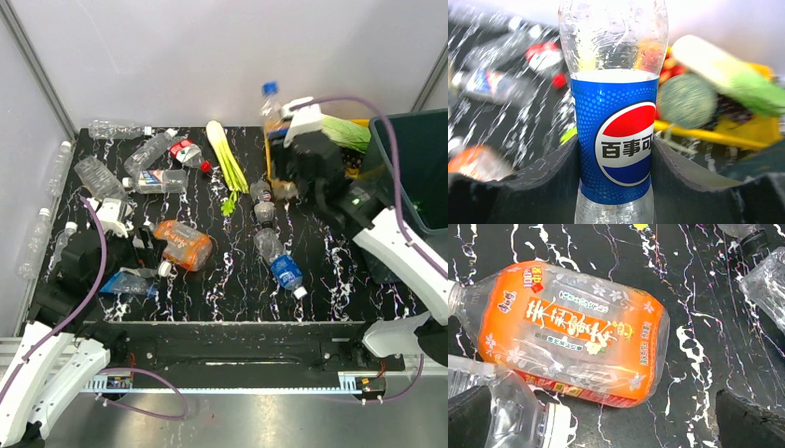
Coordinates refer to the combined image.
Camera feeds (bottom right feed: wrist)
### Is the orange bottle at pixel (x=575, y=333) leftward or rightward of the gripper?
left

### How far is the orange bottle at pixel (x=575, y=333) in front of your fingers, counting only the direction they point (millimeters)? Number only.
123

